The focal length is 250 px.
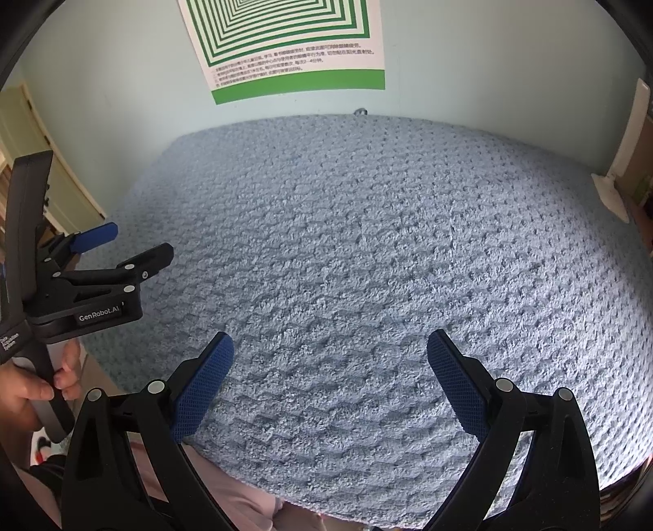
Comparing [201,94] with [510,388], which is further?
[201,94]

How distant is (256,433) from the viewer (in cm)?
20.8

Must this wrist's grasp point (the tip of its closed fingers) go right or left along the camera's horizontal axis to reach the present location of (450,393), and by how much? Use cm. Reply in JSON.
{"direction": "right", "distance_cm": 5.3}

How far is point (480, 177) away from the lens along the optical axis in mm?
372

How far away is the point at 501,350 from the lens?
0.224 metres

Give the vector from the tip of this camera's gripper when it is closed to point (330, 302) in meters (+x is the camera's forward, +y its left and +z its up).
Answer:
(0.151, 0.001, -0.003)

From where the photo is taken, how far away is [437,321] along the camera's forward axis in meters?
0.258

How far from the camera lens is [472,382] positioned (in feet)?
0.258

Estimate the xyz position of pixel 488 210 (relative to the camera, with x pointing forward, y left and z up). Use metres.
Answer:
(0.331, -0.249, 0.090)

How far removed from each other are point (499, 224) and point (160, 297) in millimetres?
526

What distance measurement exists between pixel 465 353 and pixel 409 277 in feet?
0.369

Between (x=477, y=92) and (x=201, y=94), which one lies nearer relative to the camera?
(x=477, y=92)

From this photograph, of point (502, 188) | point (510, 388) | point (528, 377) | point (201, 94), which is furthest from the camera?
point (201, 94)

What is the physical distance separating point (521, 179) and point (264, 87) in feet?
2.008

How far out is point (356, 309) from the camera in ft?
0.897

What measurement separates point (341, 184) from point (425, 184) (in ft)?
0.457

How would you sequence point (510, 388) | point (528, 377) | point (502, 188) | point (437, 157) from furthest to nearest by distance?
point (437, 157)
point (502, 188)
point (528, 377)
point (510, 388)

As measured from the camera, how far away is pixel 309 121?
0.531m

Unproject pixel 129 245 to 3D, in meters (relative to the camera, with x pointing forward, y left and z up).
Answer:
(0.387, 0.408, 0.044)

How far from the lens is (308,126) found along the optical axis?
51.5 cm

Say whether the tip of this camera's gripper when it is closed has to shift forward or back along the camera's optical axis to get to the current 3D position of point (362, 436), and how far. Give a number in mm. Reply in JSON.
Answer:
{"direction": "forward", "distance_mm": 70}

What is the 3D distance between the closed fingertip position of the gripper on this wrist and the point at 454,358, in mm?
63

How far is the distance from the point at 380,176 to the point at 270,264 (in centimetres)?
23.2

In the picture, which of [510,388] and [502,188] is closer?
[510,388]

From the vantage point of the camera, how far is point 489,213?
1.074 ft

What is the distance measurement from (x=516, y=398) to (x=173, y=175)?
0.678 metres

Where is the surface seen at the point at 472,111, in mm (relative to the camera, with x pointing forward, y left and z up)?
(441, -338, 369)
